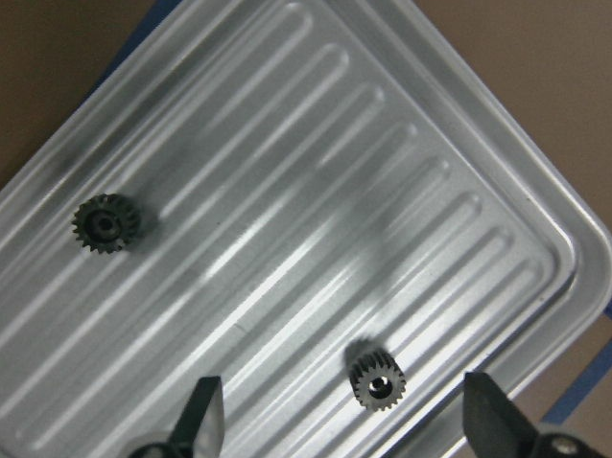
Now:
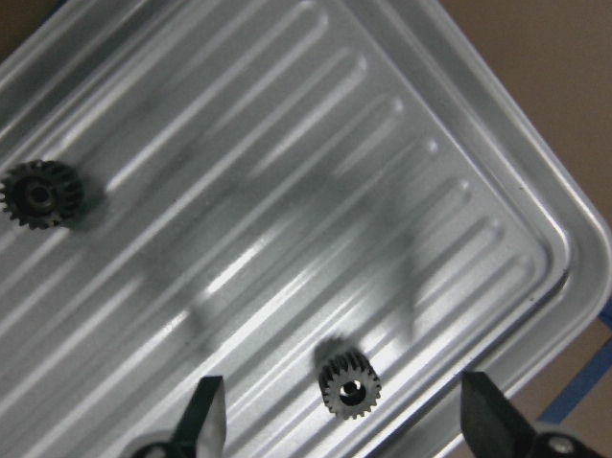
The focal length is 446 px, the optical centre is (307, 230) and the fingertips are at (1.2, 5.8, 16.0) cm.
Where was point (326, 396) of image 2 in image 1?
[357, 391]
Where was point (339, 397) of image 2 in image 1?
[368, 391]
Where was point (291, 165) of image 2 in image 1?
[319, 188]
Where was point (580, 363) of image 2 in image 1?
[589, 355]
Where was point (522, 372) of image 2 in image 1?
[535, 364]
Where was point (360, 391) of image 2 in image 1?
[387, 386]
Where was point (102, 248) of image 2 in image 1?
[157, 267]
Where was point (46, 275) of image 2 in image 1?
[110, 292]
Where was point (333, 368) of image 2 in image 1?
[362, 366]
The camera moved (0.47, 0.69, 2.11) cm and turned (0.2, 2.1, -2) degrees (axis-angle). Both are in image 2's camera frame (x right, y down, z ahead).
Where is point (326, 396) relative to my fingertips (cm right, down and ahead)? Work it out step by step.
Match in image 1: (357, 391)
Lens distortion: small
Corrected for the turn = (357, 391) rotated by (-0.2, -2.1, 2) degrees = (335, 394)
Parallax in x = 335 - 326 = 9 px, too small to triangulate
Depth ~ 16.2 cm
Right of the camera = (x - centre x) * depth / focal length = (326 - 307) * 16.2 / 446 = 0.7 cm
Down from the camera = (y - centre y) * depth / focal length = (396 - 230) * 16.2 / 446 = 6.0 cm
From the fingertips = (right, down, depth) - fingertips = (0.7, 6.0, 16.2) - (1.2, 5.8, 16.0) = (-0.5, 0.2, 0.2) cm
Between the fingers? yes
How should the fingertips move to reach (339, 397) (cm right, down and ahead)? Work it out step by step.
Match in image 1: (368, 391)
Lens distortion: small
Corrected for the turn = (368, 391) rotated by (-0.2, -2.1, 2) degrees = (346, 394)
Parallax in x = 346 - 339 = 7 px, too small to triangulate
Depth ~ 16.5 cm
Right of the camera = (x - centre x) * depth / focal length = (339 - 307) * 16.5 / 446 = 1.2 cm
Down from the camera = (y - centre y) * depth / focal length = (397 - 230) * 16.5 / 446 = 6.2 cm
From the fingertips = (right, down, depth) - fingertips = (1.2, 6.2, 16.5) - (1.2, 5.8, 16.0) = (0.0, 0.4, 0.5) cm
Between the fingers? yes
